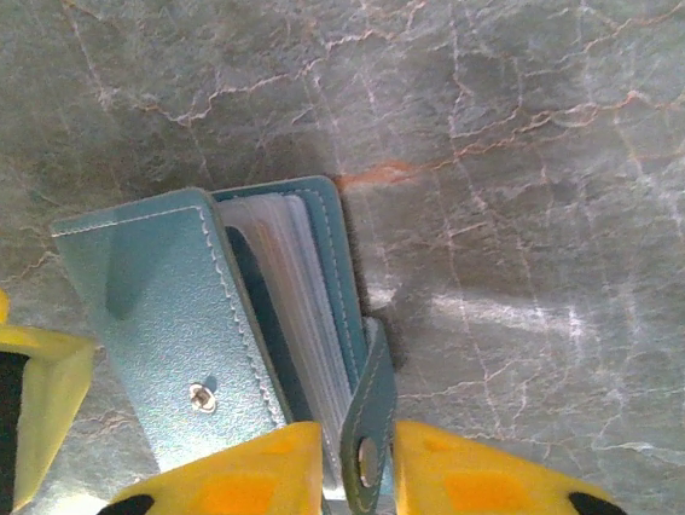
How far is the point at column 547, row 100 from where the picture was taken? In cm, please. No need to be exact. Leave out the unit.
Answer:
10
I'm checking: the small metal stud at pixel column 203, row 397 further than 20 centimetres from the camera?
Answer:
no
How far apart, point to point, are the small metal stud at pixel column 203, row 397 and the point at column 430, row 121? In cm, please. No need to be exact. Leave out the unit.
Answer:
9
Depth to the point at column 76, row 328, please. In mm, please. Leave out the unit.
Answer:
173
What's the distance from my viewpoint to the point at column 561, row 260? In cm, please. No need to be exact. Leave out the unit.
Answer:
11
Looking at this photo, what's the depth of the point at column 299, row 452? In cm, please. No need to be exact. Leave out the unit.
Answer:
8
